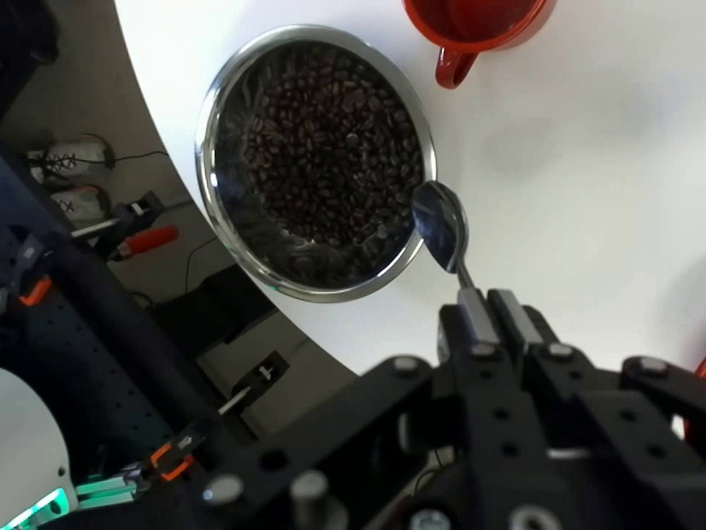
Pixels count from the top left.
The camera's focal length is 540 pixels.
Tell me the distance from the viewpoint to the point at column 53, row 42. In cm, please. 161.4cm.
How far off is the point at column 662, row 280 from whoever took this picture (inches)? 15.2in.
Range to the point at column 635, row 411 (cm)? 9.7cm.
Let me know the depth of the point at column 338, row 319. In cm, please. 51.9cm.
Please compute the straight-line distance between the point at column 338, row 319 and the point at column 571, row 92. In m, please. 0.282m.
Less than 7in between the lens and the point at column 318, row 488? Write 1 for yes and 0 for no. 1
